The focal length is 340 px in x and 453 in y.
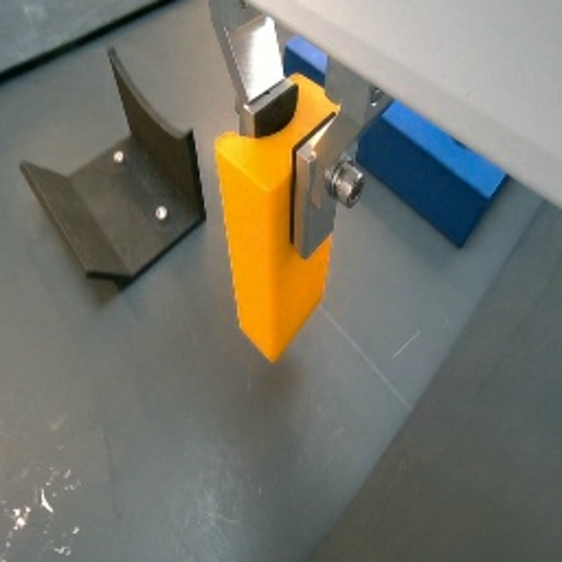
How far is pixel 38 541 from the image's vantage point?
20.7 cm

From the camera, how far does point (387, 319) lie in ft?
0.908

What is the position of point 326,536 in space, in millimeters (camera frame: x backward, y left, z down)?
(-211, -32, 119)

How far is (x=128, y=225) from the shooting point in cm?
30.3

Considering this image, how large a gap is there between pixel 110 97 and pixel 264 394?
31.9cm

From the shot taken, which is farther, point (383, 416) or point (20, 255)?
point (20, 255)

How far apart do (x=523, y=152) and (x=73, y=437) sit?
0.269 m

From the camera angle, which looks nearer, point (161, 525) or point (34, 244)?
point (161, 525)

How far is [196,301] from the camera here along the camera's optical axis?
280mm

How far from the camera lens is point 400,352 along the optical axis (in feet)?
0.869

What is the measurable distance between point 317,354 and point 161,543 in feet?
0.459

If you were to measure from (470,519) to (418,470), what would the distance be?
0.120 ft

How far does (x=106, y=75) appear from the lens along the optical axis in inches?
16.11

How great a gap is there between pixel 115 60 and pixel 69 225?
0.121 metres

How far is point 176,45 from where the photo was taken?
44.0cm

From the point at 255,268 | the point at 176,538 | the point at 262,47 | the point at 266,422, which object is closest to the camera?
the point at 262,47

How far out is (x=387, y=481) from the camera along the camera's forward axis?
0.207 meters

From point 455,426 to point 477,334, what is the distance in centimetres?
7.0

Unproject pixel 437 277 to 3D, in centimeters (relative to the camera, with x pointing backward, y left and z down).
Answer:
(-29.6, -14.2, -0.2)

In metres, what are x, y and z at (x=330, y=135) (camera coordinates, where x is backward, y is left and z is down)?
(-0.117, -0.019, -0.038)

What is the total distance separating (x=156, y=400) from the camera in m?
0.245

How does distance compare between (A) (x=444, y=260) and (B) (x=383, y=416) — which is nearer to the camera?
(B) (x=383, y=416)

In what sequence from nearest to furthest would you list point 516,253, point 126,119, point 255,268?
point 255,268 → point 516,253 → point 126,119
